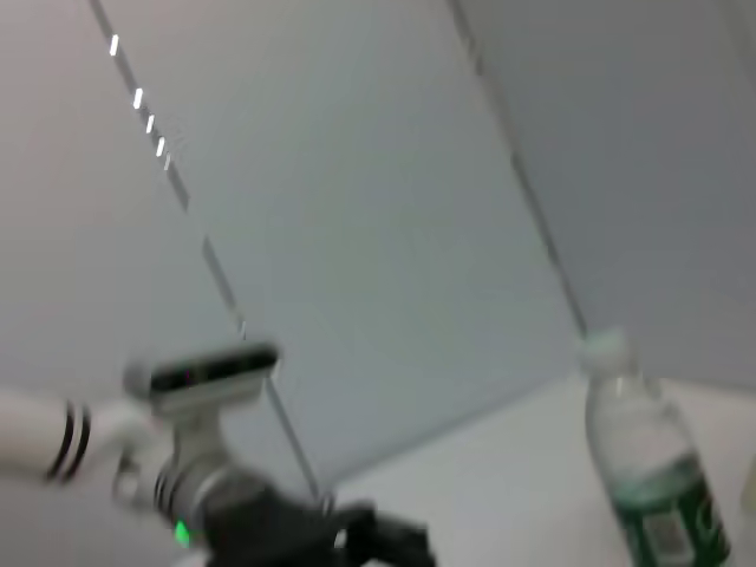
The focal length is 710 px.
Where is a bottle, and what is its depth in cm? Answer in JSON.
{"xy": [644, 474], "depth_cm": 41.4}
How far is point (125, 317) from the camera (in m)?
0.803
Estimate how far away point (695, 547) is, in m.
0.413
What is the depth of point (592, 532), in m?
0.566
